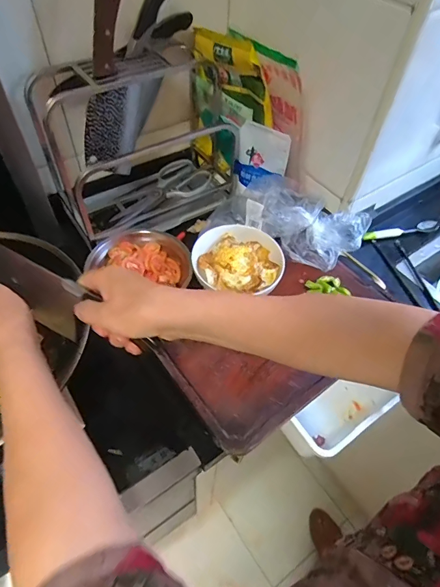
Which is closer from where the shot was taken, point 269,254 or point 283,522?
point 269,254

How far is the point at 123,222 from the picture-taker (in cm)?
70.3

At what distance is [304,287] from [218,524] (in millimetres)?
848

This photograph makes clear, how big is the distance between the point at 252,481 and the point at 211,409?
32.48 inches

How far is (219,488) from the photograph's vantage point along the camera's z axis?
1197mm

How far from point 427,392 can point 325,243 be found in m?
0.44

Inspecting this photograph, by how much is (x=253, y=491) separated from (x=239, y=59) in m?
1.18

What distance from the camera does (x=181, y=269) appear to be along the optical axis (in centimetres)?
70.2

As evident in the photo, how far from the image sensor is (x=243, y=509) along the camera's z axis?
117.8 cm

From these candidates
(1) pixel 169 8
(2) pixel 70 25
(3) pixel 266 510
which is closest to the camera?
(2) pixel 70 25

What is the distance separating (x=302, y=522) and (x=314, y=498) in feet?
0.26

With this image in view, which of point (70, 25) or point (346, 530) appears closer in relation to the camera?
point (70, 25)

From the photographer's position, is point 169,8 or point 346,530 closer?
point 169,8

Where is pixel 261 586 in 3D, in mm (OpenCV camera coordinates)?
(115, 815, 1061)

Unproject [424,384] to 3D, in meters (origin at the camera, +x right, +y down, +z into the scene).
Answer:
(0.156, 0.070, 0.292)

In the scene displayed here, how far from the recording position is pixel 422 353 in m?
0.29

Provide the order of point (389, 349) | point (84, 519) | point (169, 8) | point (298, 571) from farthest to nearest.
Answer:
point (298, 571) → point (169, 8) → point (389, 349) → point (84, 519)

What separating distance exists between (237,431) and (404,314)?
299mm

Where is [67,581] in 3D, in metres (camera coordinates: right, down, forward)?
(-0.090, 0.169, 0.224)

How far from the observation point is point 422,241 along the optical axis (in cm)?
83.4

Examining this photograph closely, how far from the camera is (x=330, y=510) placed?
119.5 cm

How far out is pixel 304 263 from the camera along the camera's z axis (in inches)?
27.84

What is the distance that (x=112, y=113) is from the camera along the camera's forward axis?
657 millimetres
